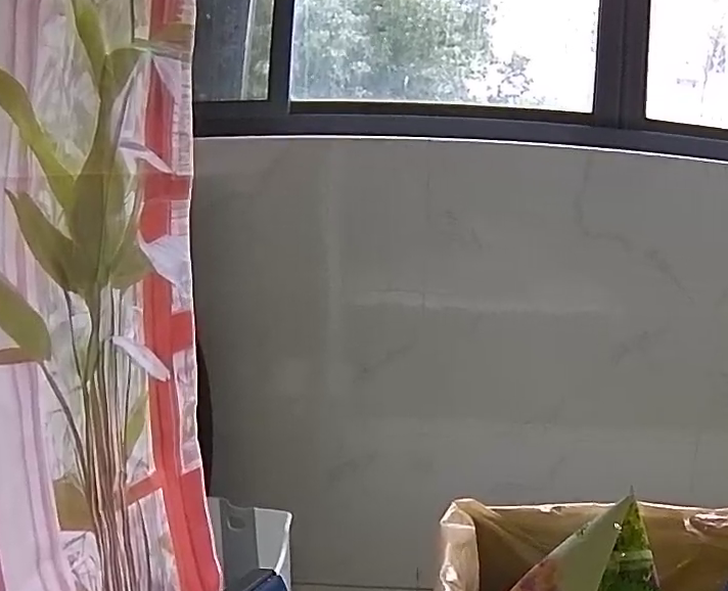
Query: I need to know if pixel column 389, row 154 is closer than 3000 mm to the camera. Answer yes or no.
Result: Yes
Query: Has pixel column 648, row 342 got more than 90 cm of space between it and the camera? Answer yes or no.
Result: Yes
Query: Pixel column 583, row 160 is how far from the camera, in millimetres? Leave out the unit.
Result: 1435
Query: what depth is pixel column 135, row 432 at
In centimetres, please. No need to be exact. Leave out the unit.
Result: 75
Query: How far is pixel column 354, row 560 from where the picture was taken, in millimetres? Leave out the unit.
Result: 1619
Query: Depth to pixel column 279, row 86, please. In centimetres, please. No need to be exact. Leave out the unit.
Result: 160
